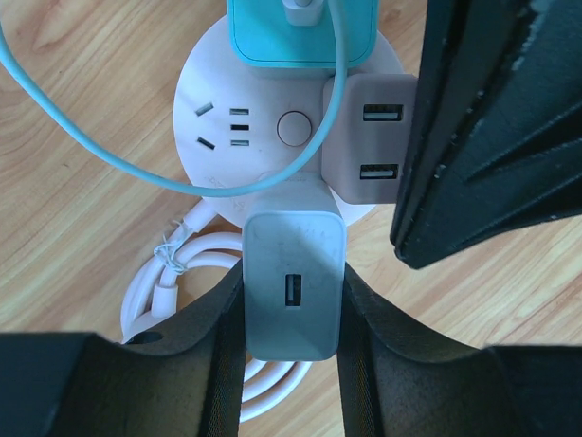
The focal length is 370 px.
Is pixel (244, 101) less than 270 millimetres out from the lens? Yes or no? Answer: Yes.
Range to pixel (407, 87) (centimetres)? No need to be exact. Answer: Somewhere near 11 centimetres.
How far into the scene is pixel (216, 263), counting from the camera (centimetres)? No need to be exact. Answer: About 19 centimetres.
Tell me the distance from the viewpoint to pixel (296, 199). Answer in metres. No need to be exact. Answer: Depth: 0.12 metres.
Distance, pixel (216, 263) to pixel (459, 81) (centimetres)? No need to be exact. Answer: The distance is about 14 centimetres.
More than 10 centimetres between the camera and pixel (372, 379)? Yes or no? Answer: No.
